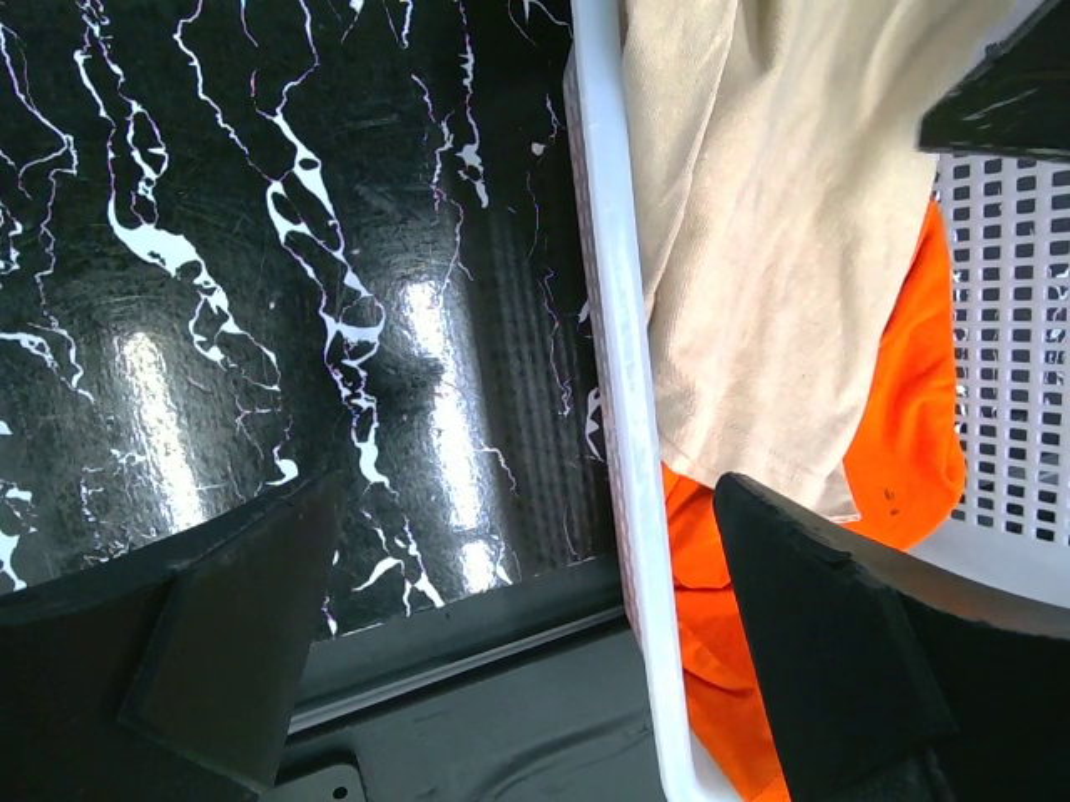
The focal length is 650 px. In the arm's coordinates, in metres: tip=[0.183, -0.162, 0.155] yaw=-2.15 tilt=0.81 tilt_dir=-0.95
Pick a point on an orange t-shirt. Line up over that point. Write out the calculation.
Orange t-shirt: at (905, 463)
Going straight down, the gripper lands at: (414, 411)
Offset right in the image ≈ 0.261 m
Offset up in the image ≈ -0.034 m
Image right, in the arm's axes = (cos(yaw), sin(yaw)) = (cos(-2.15), sin(-2.15)) = (-0.547, -0.837)
Image up, in the arm's axes = (-sin(yaw), cos(yaw)) = (0.837, -0.547)
Move = offset right * image right + offset up * image up = 0.261 * (-0.547, -0.837) + (-0.034) * (0.837, -0.547) = (-0.171, -0.200) m
Target = tip + move = (0.183, -0.162) + (-0.171, -0.200) = (0.012, -0.362) m
Length of the move = sqrt((-0.171)^2 + (-0.200)^2) = 0.263 m
Already lined up (within 0.02 m)? 0.263 >= 0.02, so no
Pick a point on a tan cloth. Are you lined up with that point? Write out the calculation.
Tan cloth: at (786, 179)
Going straight down, the gripper lands at: (414, 411)
Offset right in the image ≈ 0.138 m
Offset up in the image ≈ 0.098 m
Image right, in the arm's axes = (cos(yaw), sin(yaw)) = (cos(-2.15), sin(-2.15)) = (-0.547, -0.837)
Image up, in the arm's axes = (-sin(yaw), cos(yaw)) = (0.837, -0.547)
Move = offset right * image right + offset up * image up = 0.138 * (-0.547, -0.837) + 0.098 * (0.837, -0.547) = (0.007, -0.169) m
Target = tip + move = (0.183, -0.162) + (0.007, -0.169) = (0.190, -0.331) m
Length of the move = sqrt(0.007^2 + (-0.169)^2) = 0.169 m
Lined up (within 0.02 m)? 0.169 >= 0.02, so no
